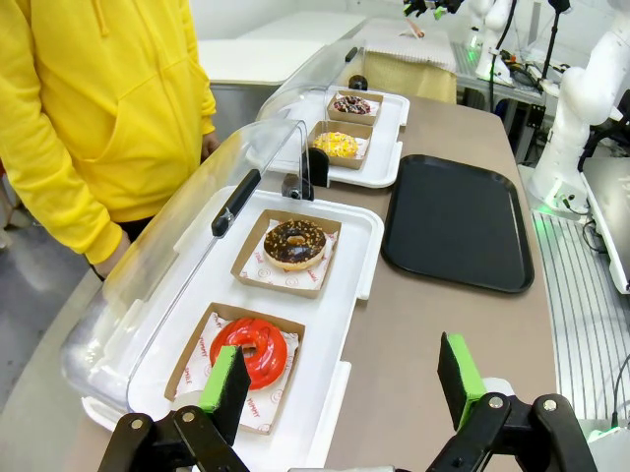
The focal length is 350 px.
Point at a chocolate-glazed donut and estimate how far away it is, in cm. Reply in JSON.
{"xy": [296, 243], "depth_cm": 53.2}
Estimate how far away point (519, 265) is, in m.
0.549
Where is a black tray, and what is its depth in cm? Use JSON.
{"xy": [454, 226], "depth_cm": 60.7}
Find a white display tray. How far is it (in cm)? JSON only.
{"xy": [379, 171], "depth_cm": 70.4}
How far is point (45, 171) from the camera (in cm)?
40.8
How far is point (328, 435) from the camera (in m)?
0.340
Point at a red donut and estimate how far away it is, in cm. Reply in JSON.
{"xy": [254, 333], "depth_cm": 40.4}
